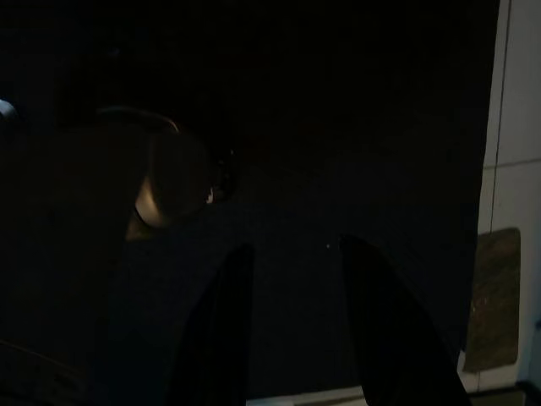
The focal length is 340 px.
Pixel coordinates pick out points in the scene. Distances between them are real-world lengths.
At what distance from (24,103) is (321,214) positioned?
492 mm

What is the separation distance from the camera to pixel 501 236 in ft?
1.99

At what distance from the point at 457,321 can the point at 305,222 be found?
0.36m

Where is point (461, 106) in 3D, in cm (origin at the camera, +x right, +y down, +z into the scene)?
(30.1, -14.2, 53.3)

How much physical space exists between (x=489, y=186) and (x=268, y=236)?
0.38 meters

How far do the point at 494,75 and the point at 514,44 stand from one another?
0.05 metres

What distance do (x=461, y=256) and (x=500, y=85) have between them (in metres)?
0.29

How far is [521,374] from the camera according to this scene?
700 millimetres

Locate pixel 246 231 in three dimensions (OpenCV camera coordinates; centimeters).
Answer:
(-3.9, 5.6, 57.5)

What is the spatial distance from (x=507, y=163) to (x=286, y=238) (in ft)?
1.27

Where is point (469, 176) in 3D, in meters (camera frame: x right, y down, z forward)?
(0.331, -0.035, 0.564)

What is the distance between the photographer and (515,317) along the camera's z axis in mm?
660

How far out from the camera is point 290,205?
1.868 feet

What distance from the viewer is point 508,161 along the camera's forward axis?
563 mm

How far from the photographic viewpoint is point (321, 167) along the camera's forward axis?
1.793 ft

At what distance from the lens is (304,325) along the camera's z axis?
24.77 inches

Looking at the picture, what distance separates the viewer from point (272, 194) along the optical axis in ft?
1.83

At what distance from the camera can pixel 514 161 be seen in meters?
0.56
